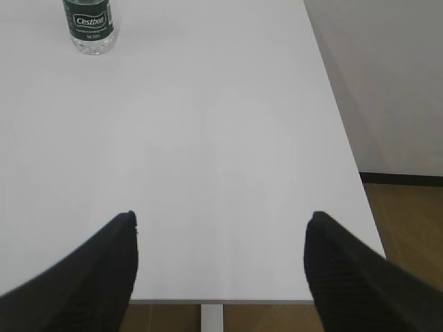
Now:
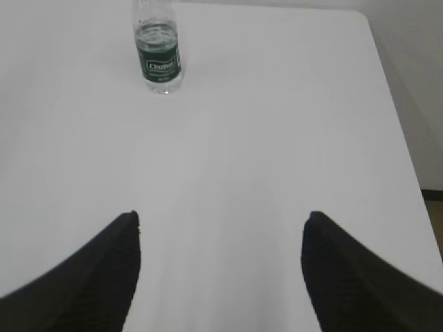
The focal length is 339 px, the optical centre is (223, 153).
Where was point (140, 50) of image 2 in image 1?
[66, 1]
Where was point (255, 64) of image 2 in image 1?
[194, 30]
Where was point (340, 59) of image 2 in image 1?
[277, 29]
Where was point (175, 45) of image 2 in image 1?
[106, 0]
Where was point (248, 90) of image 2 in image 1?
[187, 55]
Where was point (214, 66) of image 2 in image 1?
[150, 30]
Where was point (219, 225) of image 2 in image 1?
[156, 182]
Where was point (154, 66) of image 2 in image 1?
[81, 20]
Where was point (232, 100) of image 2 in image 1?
[169, 63]
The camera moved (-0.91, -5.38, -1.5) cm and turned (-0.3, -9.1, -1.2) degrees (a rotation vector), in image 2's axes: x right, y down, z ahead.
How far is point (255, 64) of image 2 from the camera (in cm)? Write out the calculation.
Match in image 1: (194, 30)
Lens distortion: small
With the camera's turn undone = (194, 30) rotated by (0.3, 9.1, 1.2) degrees = (251, 28)
Parallax in y = 28 - 64 = -36 px
Pixels from centre = 28 - 153 = -125 px
Depth = (focal length * move down - pixels from centre * move ahead) / parallax = (339 * (-5.38) - (-125) * (-1.5)) / (-36) = (-1823.82 - 187.5) / (-36) = -2011.32 / (-36) = 55.9 cm
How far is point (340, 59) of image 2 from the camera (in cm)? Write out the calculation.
Match in image 1: (277, 29)
Lens distortion: small
With the camera's turn undone = (277, 29) rotated by (0.3, 9.1, 1.2) degrees = (337, 24)
Parallax in y = 24 - 59 = -35 px
Pixels from centre = 24 - 153 = -129 px
Depth = (focal length * move down - pixels from centre * move ahead) / parallax = (339 * (-5.38) - (-129) * (-1.5)) / (-35) = (-1823.82 - 193.5) / (-35) = -2017.32 / (-35) = 57.6 cm
